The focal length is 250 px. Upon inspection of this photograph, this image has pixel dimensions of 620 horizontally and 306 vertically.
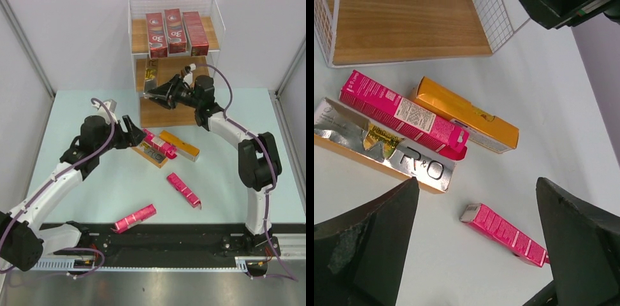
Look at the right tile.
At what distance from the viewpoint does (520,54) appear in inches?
22.03

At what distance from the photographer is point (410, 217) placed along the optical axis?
0.137 meters

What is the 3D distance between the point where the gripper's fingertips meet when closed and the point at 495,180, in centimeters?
30.3

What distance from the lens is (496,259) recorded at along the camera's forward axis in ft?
1.355

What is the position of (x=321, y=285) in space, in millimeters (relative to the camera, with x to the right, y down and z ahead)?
(-37, 34, 65)

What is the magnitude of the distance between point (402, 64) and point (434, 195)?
21.4cm

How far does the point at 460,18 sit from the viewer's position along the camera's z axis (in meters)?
0.474

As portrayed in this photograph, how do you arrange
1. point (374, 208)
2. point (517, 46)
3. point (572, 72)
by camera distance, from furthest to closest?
point (572, 72) > point (517, 46) > point (374, 208)

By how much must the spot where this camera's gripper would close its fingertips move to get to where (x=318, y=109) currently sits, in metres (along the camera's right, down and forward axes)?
(-0.175, -0.068, 0.143)

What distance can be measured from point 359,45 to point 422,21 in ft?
0.405

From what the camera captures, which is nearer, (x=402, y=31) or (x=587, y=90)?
(x=402, y=31)

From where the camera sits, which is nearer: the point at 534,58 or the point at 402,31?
the point at 402,31

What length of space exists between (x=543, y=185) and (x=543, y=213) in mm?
15

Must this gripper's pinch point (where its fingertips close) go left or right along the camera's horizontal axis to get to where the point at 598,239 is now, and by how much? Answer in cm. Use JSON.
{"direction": "right", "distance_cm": 3.2}

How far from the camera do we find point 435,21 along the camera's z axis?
0.441 metres

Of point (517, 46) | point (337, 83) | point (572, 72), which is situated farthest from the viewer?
point (572, 72)

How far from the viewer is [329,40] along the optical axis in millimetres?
311

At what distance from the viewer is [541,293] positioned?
1.464ft

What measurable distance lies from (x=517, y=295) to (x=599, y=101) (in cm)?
62.5

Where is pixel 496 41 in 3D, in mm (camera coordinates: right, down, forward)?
(61, -233, 518)

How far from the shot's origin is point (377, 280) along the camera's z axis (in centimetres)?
9.4

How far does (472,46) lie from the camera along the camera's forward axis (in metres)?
0.473

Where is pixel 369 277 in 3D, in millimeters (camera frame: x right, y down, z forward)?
(-34, 43, 87)

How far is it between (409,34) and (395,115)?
0.156m

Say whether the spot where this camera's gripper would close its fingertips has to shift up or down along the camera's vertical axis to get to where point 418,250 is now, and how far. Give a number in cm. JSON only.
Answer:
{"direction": "down", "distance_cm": 11.9}

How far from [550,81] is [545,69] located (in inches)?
1.24

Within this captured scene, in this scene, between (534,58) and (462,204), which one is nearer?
(462,204)
